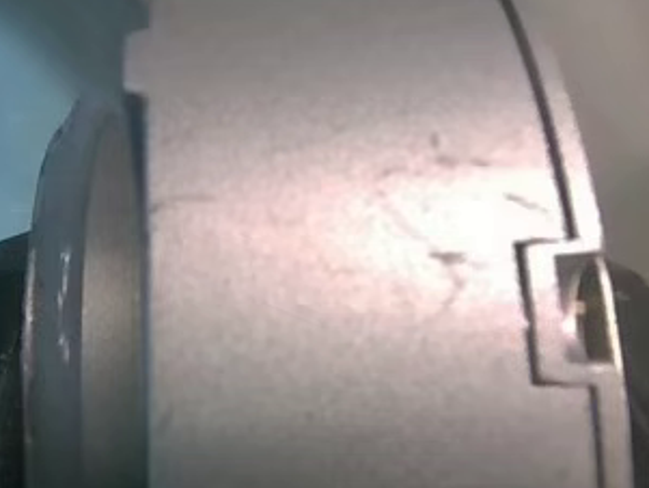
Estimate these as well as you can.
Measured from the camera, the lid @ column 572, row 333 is 6.7 centimetres away.
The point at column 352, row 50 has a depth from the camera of 7.2 centimetres.
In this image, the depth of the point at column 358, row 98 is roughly 7.0 centimetres.
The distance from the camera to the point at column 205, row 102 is 6.7 centimetres.
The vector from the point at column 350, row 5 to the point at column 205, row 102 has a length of 1.7 centimetres.
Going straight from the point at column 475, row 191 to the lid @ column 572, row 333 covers 1.3 centimetres.
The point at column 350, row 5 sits 7.5 centimetres from the camera.
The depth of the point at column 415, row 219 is 6.6 centimetres.
